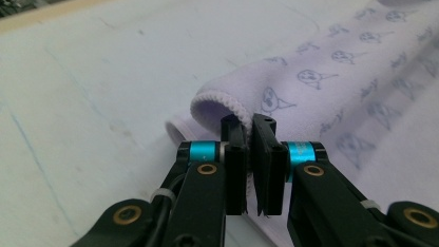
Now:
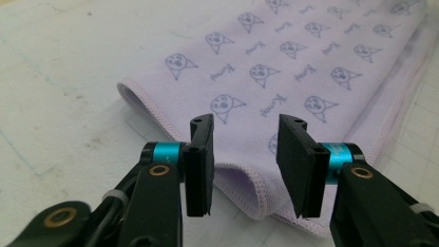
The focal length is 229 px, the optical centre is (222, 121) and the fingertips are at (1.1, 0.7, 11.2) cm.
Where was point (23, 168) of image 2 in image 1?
[62, 221]
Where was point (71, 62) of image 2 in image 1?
[119, 89]
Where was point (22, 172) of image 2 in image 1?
[60, 227]
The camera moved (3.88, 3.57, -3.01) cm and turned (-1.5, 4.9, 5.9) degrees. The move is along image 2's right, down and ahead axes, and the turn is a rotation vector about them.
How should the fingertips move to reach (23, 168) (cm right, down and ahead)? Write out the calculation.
Match in image 1: (62, 221)
Lens distortion: small
Corrected for the turn = (62, 221) rotated by (1.5, -4.9, -5.9) degrees = (45, 238)
Disparity in y = 238 - 168 = 70 px
Pixels from centre = 238 - 121 = 117 px
Depth = (focal length · move down - pixels from centre · move ahead) / disparity = (229 · 3.57 - 117 · (-3.01)) / 70 = (817.53 - (-352.17)) / 70 = 1169.7 / 70 = 16.7 cm
Right of the camera ≈ -14.7 cm
Down from the camera ≈ 3.4 cm
From the fingertips = (right, down, depth) - fingertips = (-14.7, 3.4, 16.7) - (1.1, 0.7, 11.2) = (-15.8, 2.7, 5.5) cm
Would the fingertips close on that exact spot? no
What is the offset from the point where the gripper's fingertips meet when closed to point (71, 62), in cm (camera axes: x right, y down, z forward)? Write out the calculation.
Match in image 1: (119, 89)
Lens distortion: small
Corrected for the turn = (119, 89) rotated by (1.5, -4.9, -5.9) degrees = (91, 94)
Disparity in y = 94 - 62 = 32 px
Pixels from centre = 94 - 121 = -27 px
Depth = (focal length · move down - pixels from centre · move ahead) / disparity = (229 · 3.57 - (-27) · (-3.01)) / 32 = (817.53 - 81.27) / 32 = 736.26 / 32 = 23.0 cm
Right of the camera ≈ -15.4 cm
Down from the camera ≈ -6.0 cm
From the fingertips = (right, down, depth) - fingertips = (-15.4, -6.0, 23.0) - (1.1, 0.7, 11.2) = (-16.5, -6.7, 11.8) cm
Would the fingertips close on that exact spot? no
